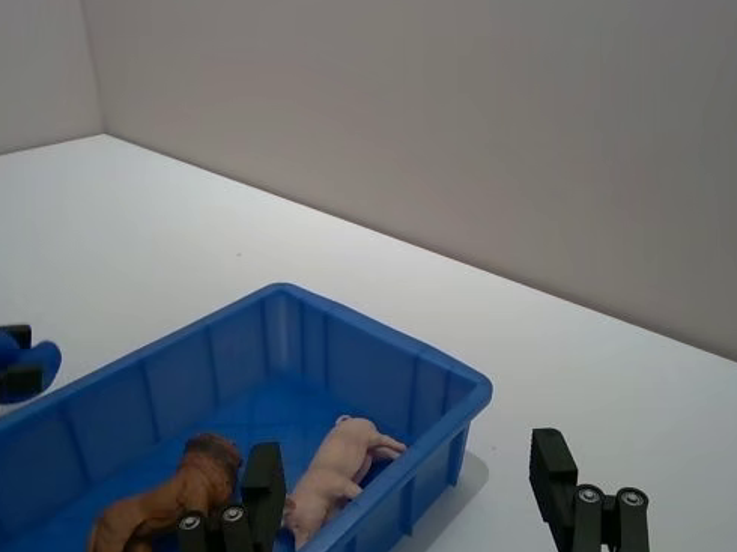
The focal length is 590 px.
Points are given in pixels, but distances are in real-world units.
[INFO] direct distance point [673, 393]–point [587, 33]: 11.4 inches
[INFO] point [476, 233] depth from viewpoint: 23.4 inches
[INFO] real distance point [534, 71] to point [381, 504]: 15.2 inches
